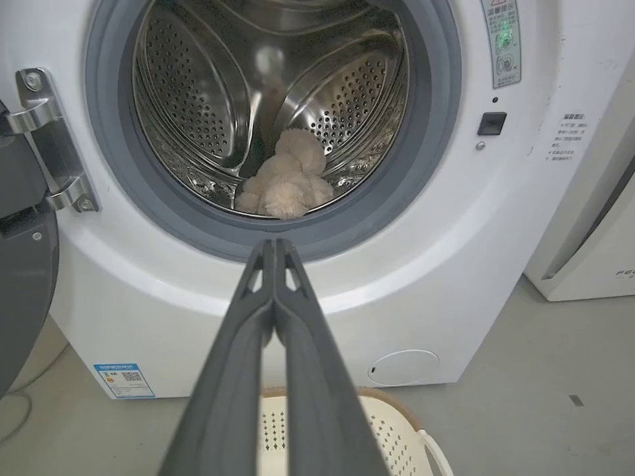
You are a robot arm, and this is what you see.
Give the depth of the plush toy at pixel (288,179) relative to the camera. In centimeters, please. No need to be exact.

Approx. 47 cm

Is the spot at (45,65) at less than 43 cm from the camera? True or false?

True

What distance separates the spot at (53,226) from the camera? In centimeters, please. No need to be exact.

Approx. 28 cm

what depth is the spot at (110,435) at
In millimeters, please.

Approx. 511 mm

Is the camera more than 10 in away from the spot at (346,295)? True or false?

True

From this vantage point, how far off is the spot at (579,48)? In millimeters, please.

Approx. 271 mm

